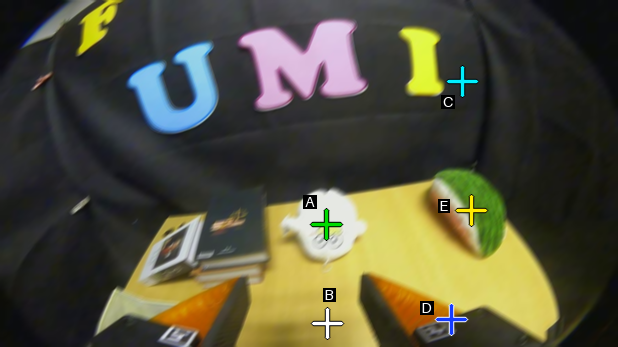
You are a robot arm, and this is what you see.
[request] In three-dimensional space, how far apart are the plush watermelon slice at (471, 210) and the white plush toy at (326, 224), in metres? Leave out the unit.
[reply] 0.325
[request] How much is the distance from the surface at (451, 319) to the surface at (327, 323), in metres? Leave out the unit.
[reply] 0.372
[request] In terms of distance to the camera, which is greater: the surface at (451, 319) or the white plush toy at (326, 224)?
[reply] white plush toy at (326, 224)
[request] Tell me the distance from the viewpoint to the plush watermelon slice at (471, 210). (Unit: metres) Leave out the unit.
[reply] 0.382
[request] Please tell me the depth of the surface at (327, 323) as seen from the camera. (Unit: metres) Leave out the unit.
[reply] 0.336
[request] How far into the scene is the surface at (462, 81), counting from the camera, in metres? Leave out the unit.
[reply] 0.648
